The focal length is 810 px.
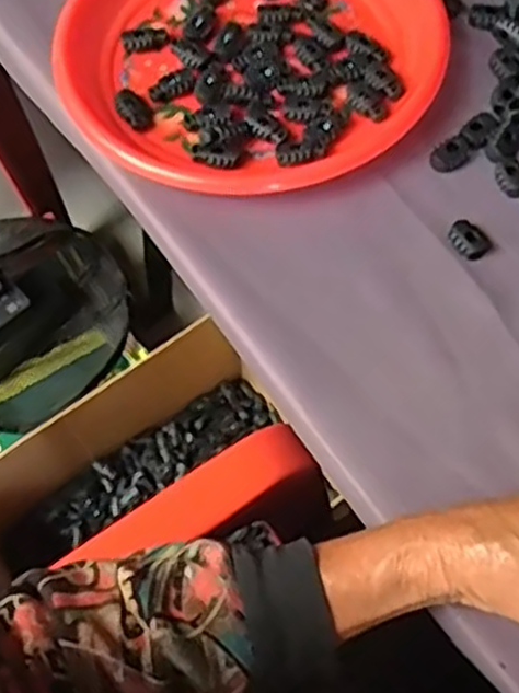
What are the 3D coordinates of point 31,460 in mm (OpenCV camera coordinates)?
(-231, 115, 818)

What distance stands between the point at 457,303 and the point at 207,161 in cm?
16.2

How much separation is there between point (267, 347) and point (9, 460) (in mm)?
458

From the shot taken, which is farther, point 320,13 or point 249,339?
point 320,13

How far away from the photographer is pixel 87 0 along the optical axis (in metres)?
0.512

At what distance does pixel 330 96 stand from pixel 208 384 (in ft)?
1.732

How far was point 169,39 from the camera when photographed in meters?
0.509

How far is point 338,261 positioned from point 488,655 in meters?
0.201

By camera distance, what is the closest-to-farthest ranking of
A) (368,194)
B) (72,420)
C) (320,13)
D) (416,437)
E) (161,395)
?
(416,437) < (368,194) < (320,13) < (72,420) < (161,395)

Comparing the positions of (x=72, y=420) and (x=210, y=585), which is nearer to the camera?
(x=210, y=585)

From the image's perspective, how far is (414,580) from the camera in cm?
32.1

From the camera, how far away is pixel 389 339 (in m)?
0.407

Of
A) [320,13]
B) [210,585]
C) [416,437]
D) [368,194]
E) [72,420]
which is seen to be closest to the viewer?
[210,585]

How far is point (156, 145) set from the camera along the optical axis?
483 mm

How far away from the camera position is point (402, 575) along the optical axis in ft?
1.052

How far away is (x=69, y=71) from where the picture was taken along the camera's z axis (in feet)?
1.562

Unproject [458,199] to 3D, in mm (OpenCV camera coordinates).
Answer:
(109, -80, 448)

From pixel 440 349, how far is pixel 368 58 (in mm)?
194

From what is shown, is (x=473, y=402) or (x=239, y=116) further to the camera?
(x=239, y=116)

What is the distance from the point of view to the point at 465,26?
506 mm

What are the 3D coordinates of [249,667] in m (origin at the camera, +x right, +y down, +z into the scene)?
(-0.004, 0.128, 0.321)

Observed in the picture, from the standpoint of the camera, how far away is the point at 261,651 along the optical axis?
1.055 ft

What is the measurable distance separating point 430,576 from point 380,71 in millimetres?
302
